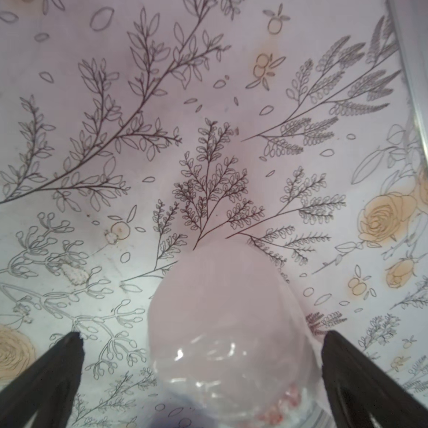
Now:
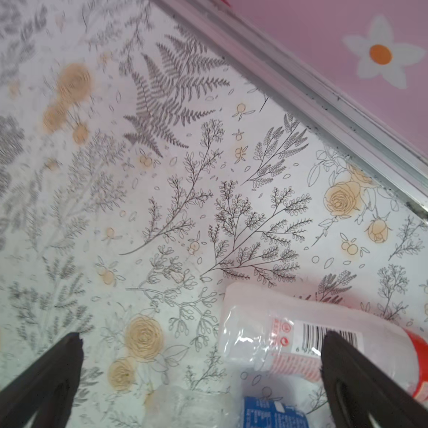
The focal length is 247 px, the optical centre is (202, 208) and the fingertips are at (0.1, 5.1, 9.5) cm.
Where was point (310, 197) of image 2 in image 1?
[344, 202]
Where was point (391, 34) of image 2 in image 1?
out of view
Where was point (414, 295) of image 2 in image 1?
[391, 348]
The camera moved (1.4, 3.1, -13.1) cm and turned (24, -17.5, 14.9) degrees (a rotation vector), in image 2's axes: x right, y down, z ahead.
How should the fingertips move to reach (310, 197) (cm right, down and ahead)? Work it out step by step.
Same point in image 1: (344, 202)
Lens distortion: small
With the camera's turn undone = (344, 202) rotated by (-24, 17.5, -14.9) degrees = (490, 261)
Parallax in x = 490 - 310 = 180 px
Pixels from centre = 490 - 202 = 288 px
Depth = (focal length × move right - pixels from centre × move ahead) / parallax = (247 × 1.4 - 288 × (-13.1)) / 180 = (345.8 - (-3772.8)) / 180 = 4118.6 / 180 = 22.9 cm
Right of the camera = (x - centre x) × depth / focal length = (310 - 202) × 22.9 / 247 = 10.0 cm
Down from the camera = (y - centre y) × depth / focal length = (197 - 208) × 22.9 / 247 = -1.0 cm
From the fingertips = (right, down, depth) - fingertips = (10.0, -1.0, 22.9) - (0.1, 5.1, 9.5) = (9.9, -6.1, 13.4) cm
Is that point where the fingertips would close? no
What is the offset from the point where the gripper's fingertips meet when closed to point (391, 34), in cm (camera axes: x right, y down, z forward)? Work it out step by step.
Same point in image 1: out of view, so can't triangulate
Depth ≈ 18.3 cm
Right of the camera ≈ 14.1 cm
Down from the camera ≈ -12.1 cm
From the fingertips = (right, down, depth) - fingertips = (14.1, -12.1, 18.3) - (0.1, 5.1, 9.5) = (14.0, -17.2, 8.8) cm
Is that point where the fingertips would close? no
